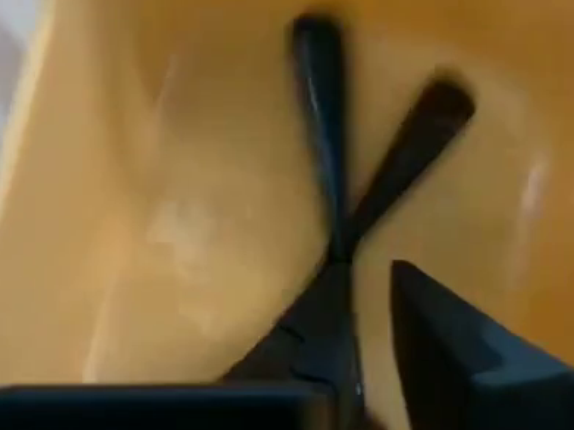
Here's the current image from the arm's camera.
how far away is the black-handled fork at (320,129) from the spot at pixel (521,74)
1. 64 mm
2. 36 mm
Answer: 1
For the log: distance between the spot at pixel (447,332) and the spot at pixel (357,116)?
1. 55 mm
2. 85 mm
3. 133 mm
4. 208 mm
Answer: 2
Camera-to-spot at pixel (521,74) range?
1. 139 mm
2. 218 mm
Answer: 1
Is the black-handled fork at (320,129) less than 56 mm out from the lens?
1. Yes
2. No
Answer: 2
Checking: how far is the spot at pixel (419,322) from my camera right now?
1. 79 mm
2. 40 mm
Answer: 1
If you measured from the camera, would the spot at pixel (357,116) or the spot at pixel (301,326) be closer?
1. the spot at pixel (301,326)
2. the spot at pixel (357,116)
Answer: 1
Quick one: depth of the spot at pixel (322,341)?
1. 141 mm
2. 289 mm
3. 69 mm
Answer: 3
